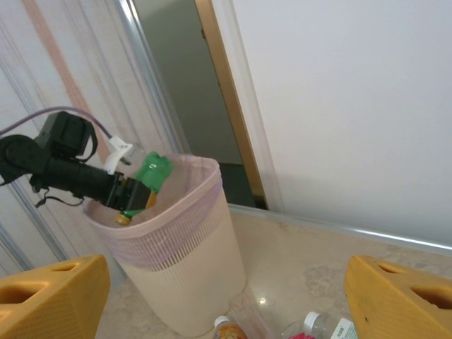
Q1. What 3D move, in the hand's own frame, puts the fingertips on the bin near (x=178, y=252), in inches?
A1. 3.2 in left, 10.5 in down, 11.3 in forward

